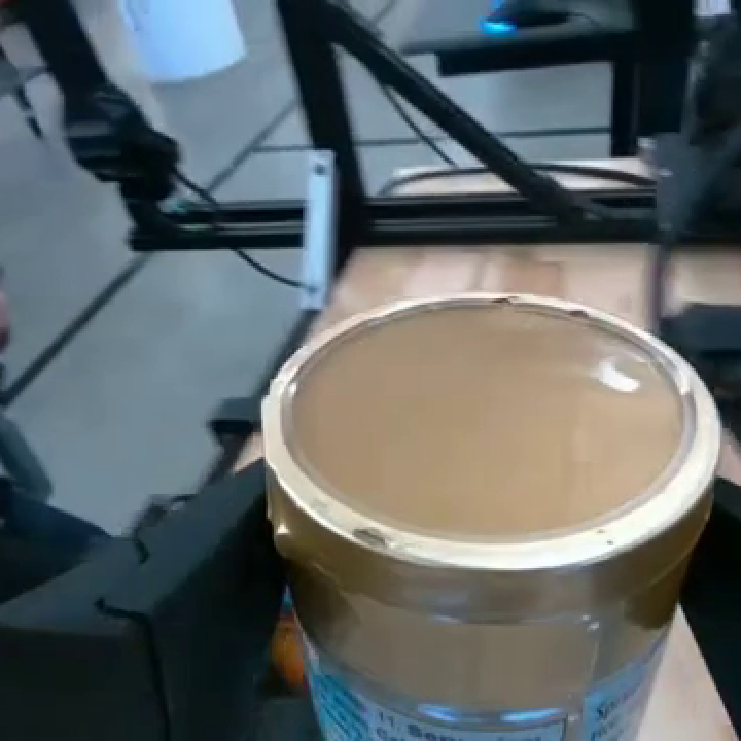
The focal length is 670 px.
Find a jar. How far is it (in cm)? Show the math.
Pixel: (490, 466)
Endpoints: (268, 516), (709, 516)
Size in pixels = 709 - 268 = 441 px
Actual size ≈ 5.2 cm
Distance = focal length · actual size / size in pixels = 670 · 5.2 / 441 = 7.9 cm
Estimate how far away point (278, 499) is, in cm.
8.0
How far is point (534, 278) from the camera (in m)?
0.614
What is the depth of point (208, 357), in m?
2.038
